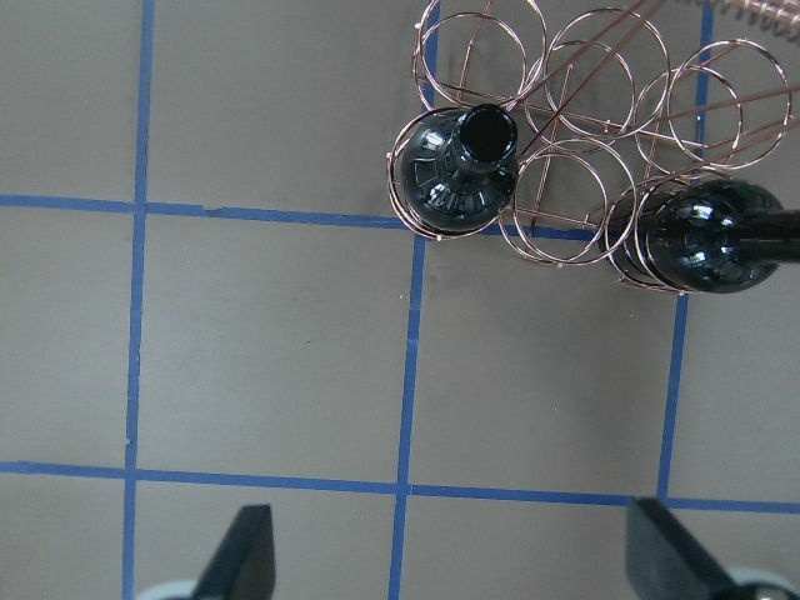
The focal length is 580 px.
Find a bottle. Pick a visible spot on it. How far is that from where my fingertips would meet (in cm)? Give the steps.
Where the fingertips would meet: at (446, 513), depth ~ 16.0 cm
Bottle: at (463, 144), depth ~ 25.2 cm
Forward = object depth - fingertip depth = 25.2 - 16.0 = 9.2 cm
Right of the fingertips ~ 1.3 cm
Down from the fingertips ~ -12.6 cm
Total distance = sqrt(forward**2 + right**2 + down**2) = sqrt(9.2**2 + 1.3**2 + (-12.6)**2) = 15.7 cm
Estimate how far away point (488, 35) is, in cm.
49.6
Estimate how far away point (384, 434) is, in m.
0.523
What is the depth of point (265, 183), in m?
0.502
